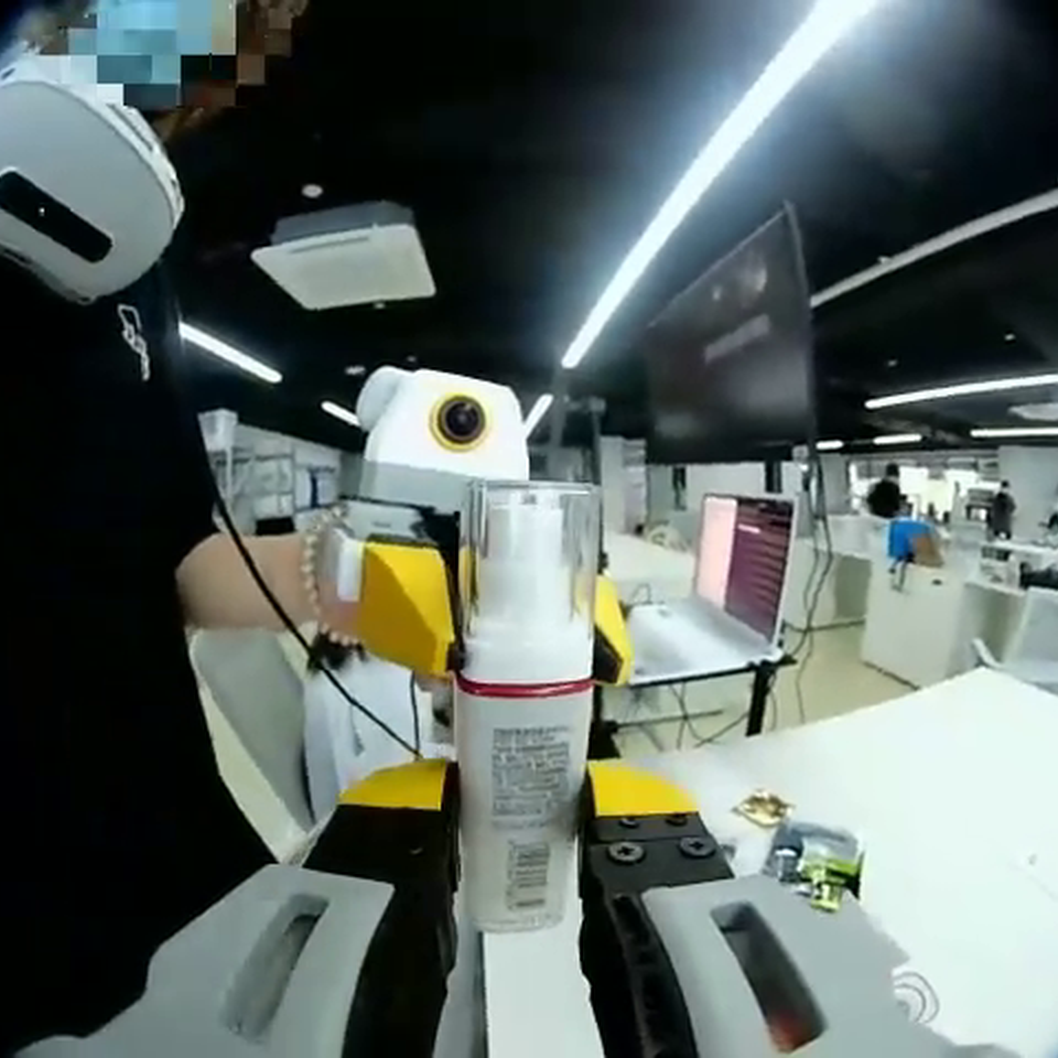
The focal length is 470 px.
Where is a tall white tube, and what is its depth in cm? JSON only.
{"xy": [530, 534], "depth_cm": 8.7}
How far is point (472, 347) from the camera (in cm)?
434.4
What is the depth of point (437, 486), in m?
0.206
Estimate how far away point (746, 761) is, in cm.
57.1
